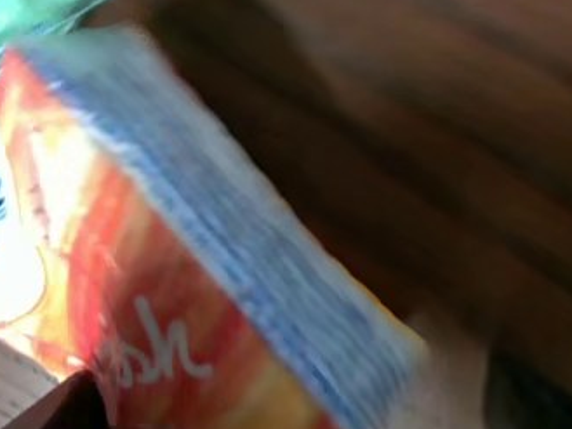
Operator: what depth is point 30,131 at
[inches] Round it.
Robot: Close to 3 in.
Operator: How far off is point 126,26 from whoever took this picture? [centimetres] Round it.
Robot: Its depth is about 10 cm.
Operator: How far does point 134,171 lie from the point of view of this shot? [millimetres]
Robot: The camera is 69 mm from point 134,171.
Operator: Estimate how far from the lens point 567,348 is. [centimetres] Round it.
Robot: 10 cm.
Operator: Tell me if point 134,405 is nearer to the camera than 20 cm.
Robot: yes
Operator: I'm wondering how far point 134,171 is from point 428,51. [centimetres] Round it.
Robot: About 5 cm, straight-line.
